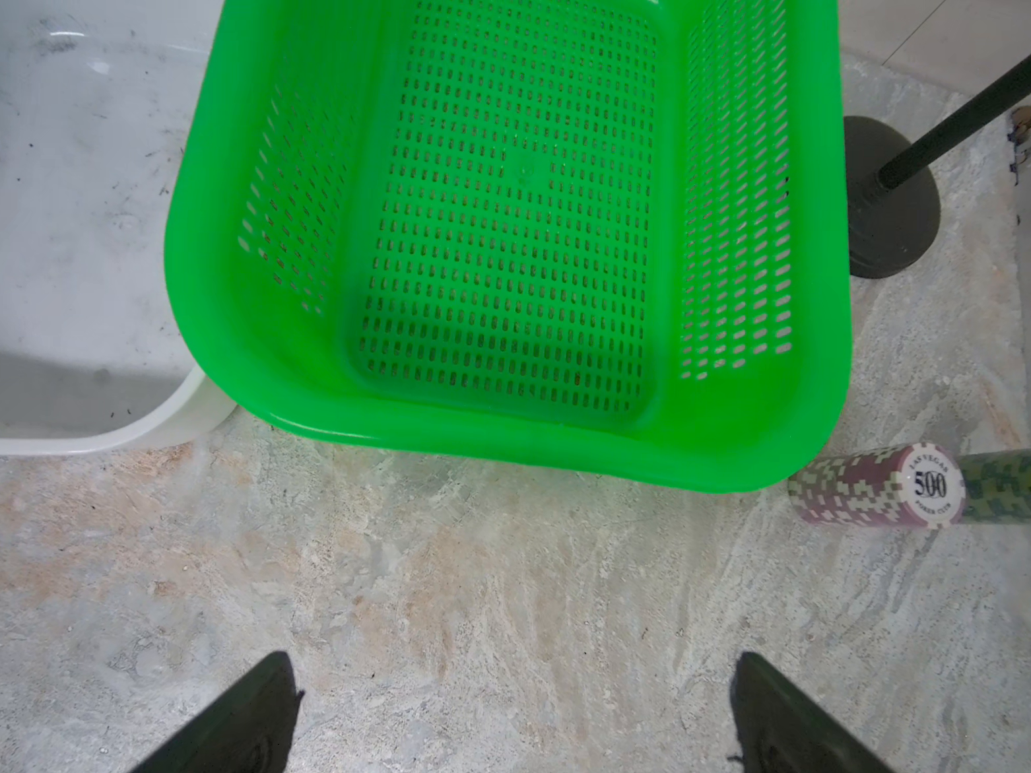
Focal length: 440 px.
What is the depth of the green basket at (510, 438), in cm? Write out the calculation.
True span ≈ 27.0 cm
Edges: (164, 246), (847, 246)
Span in the image = 847 - 164 = 683 px
Distance from the camera = focal length · true span / span in the image = 440 · 27.0 / 683 = 17.4 cm
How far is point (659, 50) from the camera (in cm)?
32.0
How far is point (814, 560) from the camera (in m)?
0.28
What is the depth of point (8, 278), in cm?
22.9
